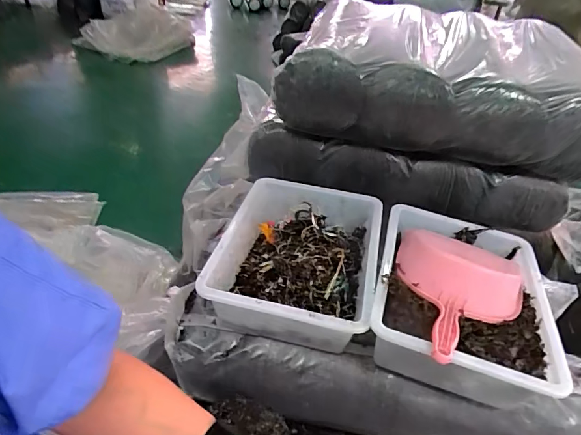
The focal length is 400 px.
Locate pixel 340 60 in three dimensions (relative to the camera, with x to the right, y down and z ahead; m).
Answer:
(0.108, -0.339, 0.865)

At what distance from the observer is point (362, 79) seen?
0.872m

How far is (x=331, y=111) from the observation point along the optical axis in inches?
36.40

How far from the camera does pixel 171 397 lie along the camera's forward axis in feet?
1.173

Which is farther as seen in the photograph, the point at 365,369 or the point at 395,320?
the point at 365,369

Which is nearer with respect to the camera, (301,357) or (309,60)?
(301,357)

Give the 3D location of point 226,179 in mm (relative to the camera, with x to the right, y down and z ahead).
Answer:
(-244, -147, 1537)

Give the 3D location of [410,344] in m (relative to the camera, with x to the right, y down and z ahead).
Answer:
(0.171, 0.181, 0.568)

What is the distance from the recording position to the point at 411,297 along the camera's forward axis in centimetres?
61.3

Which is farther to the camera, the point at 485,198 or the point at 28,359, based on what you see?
the point at 485,198

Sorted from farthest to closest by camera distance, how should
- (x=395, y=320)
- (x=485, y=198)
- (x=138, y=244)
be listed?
(x=138, y=244) → (x=485, y=198) → (x=395, y=320)

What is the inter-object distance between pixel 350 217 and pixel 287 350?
0.327 meters

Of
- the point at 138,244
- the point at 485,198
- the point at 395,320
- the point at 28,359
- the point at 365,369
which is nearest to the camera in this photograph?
the point at 28,359

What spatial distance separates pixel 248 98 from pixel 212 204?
1.572ft

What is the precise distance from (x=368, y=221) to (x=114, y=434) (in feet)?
2.127

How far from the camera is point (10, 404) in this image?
26.1cm

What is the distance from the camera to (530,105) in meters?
0.853

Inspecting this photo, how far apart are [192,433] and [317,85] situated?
2.427ft

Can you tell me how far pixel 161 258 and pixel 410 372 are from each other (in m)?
1.388

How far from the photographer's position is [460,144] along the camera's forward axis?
0.898 meters

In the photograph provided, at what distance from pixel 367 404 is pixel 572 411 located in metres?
0.332

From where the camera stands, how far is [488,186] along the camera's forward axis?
100.8 cm

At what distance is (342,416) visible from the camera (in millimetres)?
676
